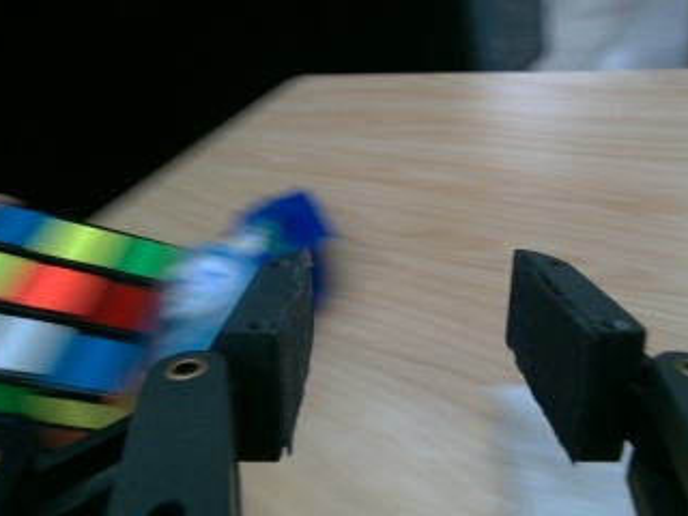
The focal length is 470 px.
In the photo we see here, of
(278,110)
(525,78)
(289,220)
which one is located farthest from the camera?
(278,110)

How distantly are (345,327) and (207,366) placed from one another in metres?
0.218

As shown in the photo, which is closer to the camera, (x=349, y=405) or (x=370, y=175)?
(x=349, y=405)

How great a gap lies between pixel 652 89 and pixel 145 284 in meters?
0.410

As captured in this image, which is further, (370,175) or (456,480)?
(370,175)

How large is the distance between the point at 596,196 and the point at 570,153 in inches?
2.24

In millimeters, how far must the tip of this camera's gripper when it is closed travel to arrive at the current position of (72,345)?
88

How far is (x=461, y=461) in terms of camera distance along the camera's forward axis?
0.200 meters

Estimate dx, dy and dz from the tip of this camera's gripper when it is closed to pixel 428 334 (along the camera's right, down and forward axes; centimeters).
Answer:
(3.2, 3.4, 14.6)

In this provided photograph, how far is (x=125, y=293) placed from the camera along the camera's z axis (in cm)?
14.0

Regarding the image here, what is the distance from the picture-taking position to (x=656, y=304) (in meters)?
0.223

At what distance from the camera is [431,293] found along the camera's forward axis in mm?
280

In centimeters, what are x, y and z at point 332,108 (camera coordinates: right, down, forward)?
(-1.3, -17.5, 54.9)

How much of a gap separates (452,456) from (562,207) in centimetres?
18.0

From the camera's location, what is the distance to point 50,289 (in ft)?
0.427

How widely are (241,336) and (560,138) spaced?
355mm

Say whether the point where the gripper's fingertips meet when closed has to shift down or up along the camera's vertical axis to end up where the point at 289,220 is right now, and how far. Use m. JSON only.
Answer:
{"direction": "up", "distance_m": 0.036}

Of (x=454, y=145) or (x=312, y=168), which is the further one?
(x=312, y=168)

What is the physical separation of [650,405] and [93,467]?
0.078 m

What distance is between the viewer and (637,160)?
1.007ft

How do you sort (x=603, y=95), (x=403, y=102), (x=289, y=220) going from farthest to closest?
(x=403, y=102), (x=603, y=95), (x=289, y=220)

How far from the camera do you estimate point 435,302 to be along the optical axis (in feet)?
0.899

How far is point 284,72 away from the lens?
49.89 inches

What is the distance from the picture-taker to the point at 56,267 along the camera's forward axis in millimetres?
134

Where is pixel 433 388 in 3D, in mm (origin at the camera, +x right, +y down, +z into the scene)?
(45, 65, 232)

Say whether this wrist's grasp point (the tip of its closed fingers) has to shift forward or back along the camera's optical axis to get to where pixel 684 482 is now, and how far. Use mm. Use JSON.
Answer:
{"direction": "back", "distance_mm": 58}

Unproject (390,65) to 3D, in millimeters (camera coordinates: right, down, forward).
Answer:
(138, -570, 1374)
